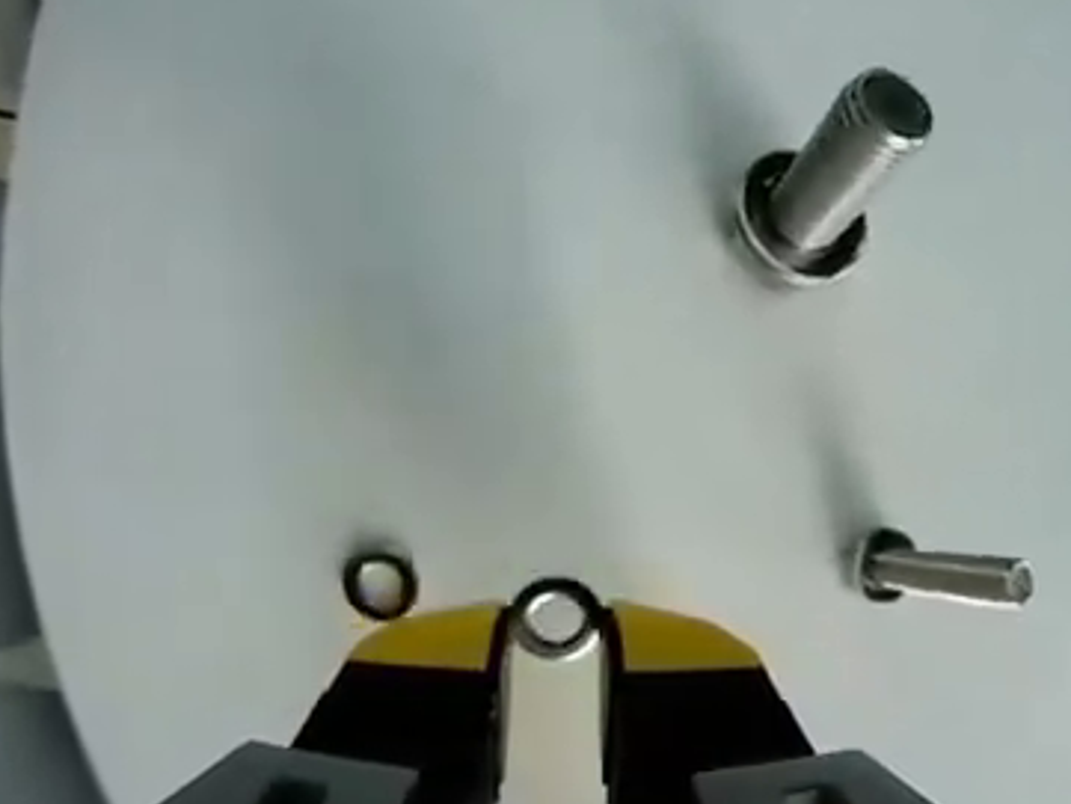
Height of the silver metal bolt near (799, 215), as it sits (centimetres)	6.7
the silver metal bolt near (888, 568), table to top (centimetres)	6.0
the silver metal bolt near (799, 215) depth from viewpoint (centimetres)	13.1
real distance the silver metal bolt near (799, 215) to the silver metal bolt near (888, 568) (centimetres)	8.5
